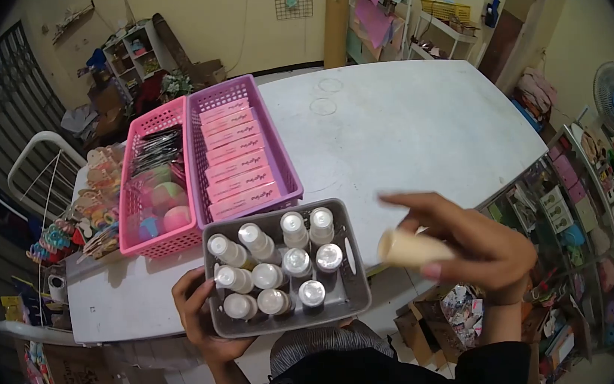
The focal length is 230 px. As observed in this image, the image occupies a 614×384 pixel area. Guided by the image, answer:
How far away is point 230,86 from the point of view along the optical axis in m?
0.341

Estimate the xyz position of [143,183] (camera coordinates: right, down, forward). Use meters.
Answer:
(-0.226, -0.012, 0.260)

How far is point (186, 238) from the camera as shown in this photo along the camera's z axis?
24.3 cm

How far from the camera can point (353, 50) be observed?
182.5 centimetres

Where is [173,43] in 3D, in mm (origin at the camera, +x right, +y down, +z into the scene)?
(-1137, -1259, 1406)

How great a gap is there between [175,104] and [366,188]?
339mm

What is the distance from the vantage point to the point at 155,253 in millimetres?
243

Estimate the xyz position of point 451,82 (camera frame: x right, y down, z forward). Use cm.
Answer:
(35.8, -27.5, 44.5)

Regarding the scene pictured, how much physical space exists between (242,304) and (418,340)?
0.973m

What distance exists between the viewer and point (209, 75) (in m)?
1.681

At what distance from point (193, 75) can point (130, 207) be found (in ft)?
6.087

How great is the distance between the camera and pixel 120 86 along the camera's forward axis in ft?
4.536

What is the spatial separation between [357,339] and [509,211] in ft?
4.795

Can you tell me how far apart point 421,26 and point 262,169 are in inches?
56.79

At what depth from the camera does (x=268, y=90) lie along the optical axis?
0.421 metres

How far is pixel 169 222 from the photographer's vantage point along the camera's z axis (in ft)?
0.757

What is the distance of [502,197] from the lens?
1.102 m
